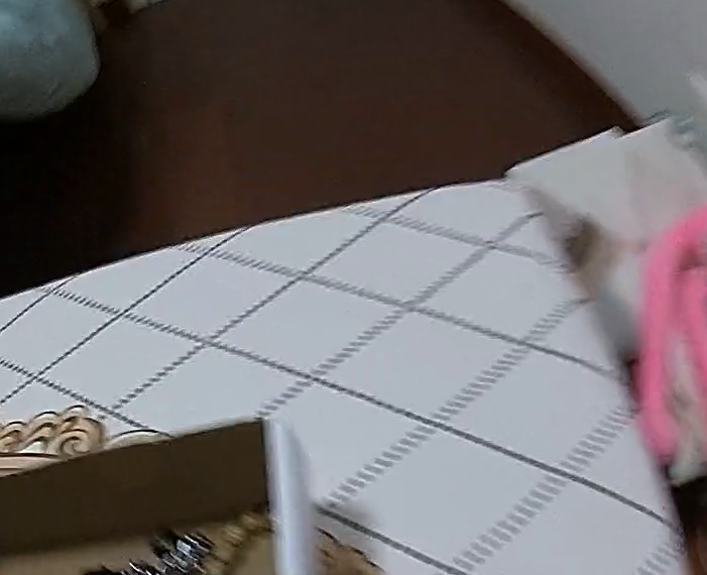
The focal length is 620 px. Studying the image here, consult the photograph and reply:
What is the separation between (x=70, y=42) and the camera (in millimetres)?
1143

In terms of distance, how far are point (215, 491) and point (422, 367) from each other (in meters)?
0.12

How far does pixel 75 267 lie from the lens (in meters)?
1.07

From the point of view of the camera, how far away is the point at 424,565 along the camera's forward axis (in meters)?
0.23

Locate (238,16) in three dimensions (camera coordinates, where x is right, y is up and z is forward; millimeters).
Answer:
(-280, 809, 1703)

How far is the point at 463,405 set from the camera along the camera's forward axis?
0.909 feet

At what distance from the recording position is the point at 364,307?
12.65 inches

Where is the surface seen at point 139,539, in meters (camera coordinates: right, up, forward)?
(-0.092, -0.110, 0.245)

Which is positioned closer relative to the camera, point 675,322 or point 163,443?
point 163,443

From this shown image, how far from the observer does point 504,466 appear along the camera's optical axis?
0.26 m

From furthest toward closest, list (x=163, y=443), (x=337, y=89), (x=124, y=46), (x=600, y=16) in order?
(x=124, y=46) → (x=337, y=89) → (x=600, y=16) → (x=163, y=443)

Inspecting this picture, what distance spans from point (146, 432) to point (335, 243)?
0.15 m

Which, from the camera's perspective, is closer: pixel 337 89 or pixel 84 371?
pixel 84 371

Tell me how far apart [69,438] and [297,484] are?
0.16 metres

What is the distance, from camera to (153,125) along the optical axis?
1.36 m

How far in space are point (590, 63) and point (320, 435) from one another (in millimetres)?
1102

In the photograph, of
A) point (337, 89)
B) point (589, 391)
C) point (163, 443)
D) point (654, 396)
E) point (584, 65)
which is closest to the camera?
point (163, 443)

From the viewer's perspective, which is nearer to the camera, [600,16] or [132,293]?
[132,293]

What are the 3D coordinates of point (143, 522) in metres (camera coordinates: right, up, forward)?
(-0.087, -0.099, 0.239)

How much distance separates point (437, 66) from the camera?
4.404ft

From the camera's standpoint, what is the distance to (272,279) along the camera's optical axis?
343mm

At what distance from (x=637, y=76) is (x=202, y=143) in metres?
0.86

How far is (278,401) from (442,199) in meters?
0.16
